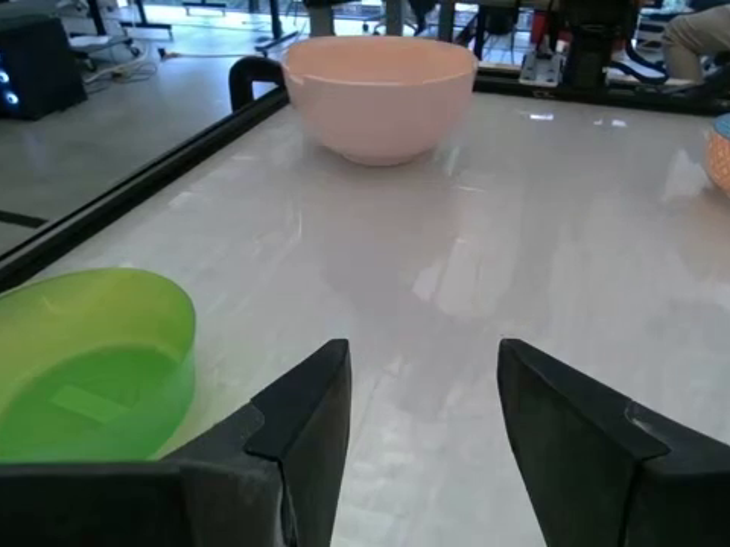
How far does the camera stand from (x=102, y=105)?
3.10 meters

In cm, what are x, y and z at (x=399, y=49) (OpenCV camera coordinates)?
(3.6, -23.7, 52.1)

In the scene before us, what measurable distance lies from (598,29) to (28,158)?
8.941ft

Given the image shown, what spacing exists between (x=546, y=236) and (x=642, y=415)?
34.2cm

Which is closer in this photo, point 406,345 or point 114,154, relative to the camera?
point 406,345

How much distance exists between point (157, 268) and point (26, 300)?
0.324ft

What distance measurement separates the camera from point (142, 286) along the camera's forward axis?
0.28 meters

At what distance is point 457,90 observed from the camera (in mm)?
441

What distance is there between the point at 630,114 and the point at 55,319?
66.5cm

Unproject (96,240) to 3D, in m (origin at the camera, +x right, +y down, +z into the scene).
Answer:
(-0.206, -0.025, 0.381)

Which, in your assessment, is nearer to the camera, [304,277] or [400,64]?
[304,277]

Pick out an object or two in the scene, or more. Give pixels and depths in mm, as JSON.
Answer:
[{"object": "green bowl", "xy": [47, 366], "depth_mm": 269}]

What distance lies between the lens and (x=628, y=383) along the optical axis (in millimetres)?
266

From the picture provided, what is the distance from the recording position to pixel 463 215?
16.37 inches

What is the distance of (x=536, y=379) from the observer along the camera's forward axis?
0.08m

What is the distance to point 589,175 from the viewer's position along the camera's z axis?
0.48 m

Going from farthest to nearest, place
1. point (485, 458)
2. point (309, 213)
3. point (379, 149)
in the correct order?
point (379, 149), point (309, 213), point (485, 458)

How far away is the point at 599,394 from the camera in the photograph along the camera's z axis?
75 millimetres
